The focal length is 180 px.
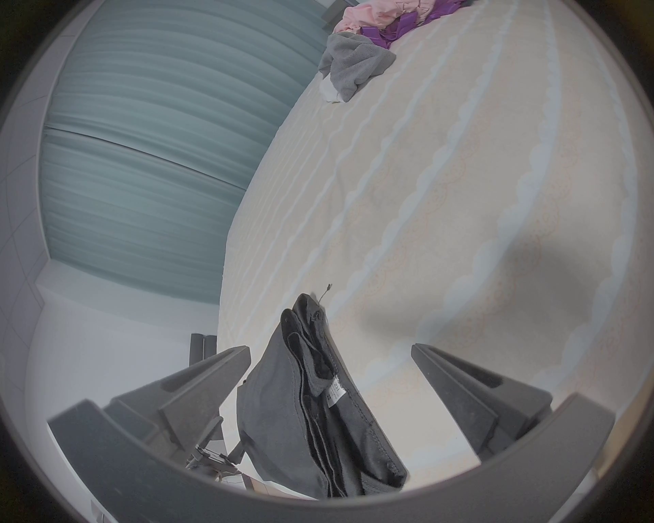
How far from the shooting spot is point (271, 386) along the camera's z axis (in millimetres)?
214

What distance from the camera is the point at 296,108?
746mm

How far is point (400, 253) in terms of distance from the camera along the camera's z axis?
5.38 inches

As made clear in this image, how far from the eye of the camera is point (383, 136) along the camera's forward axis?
0.599ft

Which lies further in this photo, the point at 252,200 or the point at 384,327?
the point at 252,200

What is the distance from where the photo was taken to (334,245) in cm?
20.5

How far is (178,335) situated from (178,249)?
3.512 ft

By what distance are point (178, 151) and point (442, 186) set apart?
66.98 inches

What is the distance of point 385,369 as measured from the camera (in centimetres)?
11.9

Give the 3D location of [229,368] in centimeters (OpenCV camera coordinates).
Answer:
(-4.6, 5.1, 7.0)

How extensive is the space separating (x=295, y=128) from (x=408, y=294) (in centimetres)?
69.7

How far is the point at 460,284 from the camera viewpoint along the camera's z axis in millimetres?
96

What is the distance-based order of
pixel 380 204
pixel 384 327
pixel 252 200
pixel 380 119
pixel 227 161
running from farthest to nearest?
1. pixel 227 161
2. pixel 252 200
3. pixel 380 119
4. pixel 380 204
5. pixel 384 327

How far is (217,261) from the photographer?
1.732 metres

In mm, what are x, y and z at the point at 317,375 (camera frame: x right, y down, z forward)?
(-9, 109, 153)

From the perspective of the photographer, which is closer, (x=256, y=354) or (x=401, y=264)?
(x=401, y=264)

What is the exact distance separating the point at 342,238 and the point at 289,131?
2.240ft

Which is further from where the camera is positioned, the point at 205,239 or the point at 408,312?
the point at 205,239

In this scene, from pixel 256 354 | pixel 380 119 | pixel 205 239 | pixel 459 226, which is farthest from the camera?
pixel 205 239

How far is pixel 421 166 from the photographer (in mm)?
136

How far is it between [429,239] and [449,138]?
97mm

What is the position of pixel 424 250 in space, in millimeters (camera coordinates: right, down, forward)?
(73, -9, 121)

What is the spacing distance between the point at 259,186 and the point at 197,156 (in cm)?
92.4
